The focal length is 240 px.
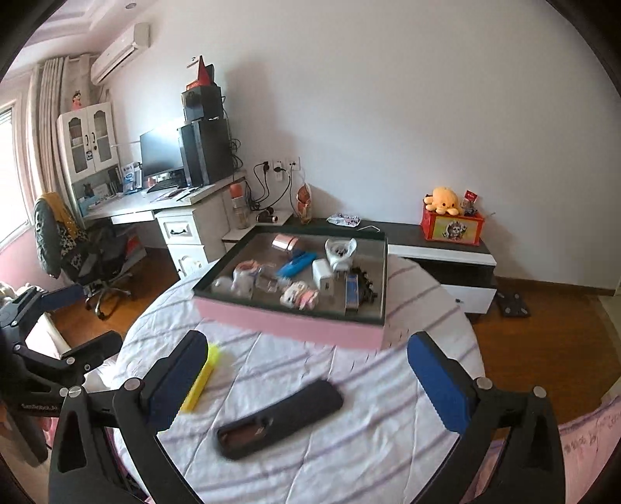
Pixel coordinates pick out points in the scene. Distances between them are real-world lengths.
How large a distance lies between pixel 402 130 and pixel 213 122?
103.5 cm

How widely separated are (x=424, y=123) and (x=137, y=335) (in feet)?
4.750

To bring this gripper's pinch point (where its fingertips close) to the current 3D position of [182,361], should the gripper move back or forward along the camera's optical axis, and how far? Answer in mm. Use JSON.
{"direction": "back", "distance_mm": 49}

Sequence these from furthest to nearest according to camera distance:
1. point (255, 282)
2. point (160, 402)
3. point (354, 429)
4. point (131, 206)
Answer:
point (131, 206) → point (255, 282) → point (354, 429) → point (160, 402)

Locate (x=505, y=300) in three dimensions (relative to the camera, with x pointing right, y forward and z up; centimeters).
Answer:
(133.5, 117.5, -23.0)

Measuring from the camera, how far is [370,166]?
1223 mm

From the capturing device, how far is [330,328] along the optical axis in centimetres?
28.7

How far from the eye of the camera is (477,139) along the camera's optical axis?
934 millimetres

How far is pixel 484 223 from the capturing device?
116.4 cm

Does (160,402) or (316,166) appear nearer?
(160,402)

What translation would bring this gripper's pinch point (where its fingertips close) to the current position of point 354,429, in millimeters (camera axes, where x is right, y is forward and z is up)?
(50, 72, -132)

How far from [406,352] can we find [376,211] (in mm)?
1199

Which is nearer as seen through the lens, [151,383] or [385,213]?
[151,383]

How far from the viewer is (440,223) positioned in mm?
1067

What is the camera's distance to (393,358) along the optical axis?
0.889ft

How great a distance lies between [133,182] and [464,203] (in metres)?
2.544

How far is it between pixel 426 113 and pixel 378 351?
1275 millimetres

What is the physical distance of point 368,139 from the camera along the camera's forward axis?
45.01 inches

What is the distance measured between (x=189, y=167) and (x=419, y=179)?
127.8 cm

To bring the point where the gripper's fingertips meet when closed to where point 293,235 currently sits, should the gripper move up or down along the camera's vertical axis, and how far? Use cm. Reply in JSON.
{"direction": "up", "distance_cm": 9.9}

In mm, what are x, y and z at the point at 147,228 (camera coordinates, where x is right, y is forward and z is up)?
(-1581, 2003, 378)

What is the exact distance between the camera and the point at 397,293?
0.371m

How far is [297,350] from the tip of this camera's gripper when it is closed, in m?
0.189

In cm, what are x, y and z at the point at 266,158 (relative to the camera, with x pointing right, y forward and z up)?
(-24.0, 135.3, 65.8)

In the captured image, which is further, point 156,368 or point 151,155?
point 151,155

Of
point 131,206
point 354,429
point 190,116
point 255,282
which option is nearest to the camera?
point 354,429

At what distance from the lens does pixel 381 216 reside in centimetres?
136.4
